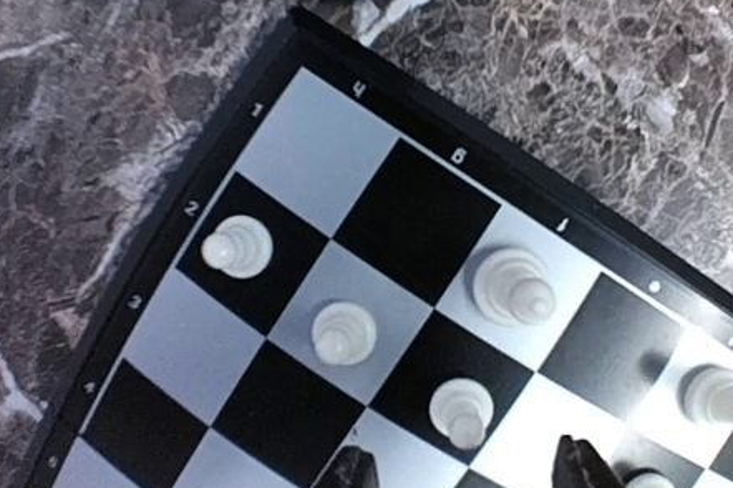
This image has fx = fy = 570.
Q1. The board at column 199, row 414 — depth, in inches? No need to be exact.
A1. 5in

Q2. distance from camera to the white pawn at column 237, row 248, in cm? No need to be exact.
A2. 13cm

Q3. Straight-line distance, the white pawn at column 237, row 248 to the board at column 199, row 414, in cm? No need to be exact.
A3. 5cm

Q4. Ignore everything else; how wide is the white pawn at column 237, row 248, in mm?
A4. 16mm

